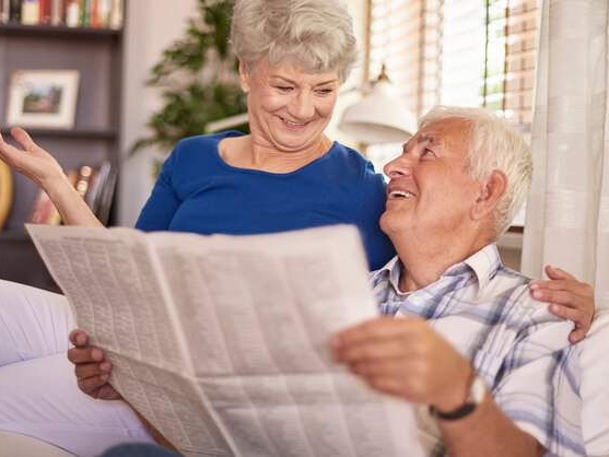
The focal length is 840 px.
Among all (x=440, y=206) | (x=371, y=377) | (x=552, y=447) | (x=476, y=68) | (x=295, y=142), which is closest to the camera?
(x=371, y=377)

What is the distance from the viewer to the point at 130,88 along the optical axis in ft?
13.1

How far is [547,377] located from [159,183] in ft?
3.23

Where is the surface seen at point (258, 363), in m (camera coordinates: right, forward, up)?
(-0.05, 0.85, -0.14)

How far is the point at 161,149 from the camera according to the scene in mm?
3832

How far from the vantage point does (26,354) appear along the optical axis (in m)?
1.69

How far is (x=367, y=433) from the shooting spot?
2.74 feet

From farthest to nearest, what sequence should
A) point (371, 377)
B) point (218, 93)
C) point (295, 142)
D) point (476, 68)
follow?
1. point (218, 93)
2. point (476, 68)
3. point (295, 142)
4. point (371, 377)

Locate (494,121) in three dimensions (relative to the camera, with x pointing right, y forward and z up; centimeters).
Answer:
(31, 136, 17)

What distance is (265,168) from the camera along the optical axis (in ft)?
5.57

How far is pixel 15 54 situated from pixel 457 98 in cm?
213

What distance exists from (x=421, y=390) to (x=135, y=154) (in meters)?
3.40

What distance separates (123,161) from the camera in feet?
12.7

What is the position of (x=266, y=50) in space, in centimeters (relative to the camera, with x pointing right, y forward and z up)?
(-7, 163, 34)

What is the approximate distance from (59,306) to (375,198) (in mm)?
684

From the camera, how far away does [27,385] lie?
150 centimetres

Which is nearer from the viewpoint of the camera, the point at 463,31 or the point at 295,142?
the point at 295,142

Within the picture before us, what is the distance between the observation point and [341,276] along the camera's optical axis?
28.9 inches

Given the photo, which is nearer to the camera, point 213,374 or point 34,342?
point 213,374

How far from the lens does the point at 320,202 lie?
1.62 metres

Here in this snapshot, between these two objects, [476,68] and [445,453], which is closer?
[445,453]

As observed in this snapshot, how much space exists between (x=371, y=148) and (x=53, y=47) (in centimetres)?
158

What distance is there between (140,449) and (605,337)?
2.14 ft
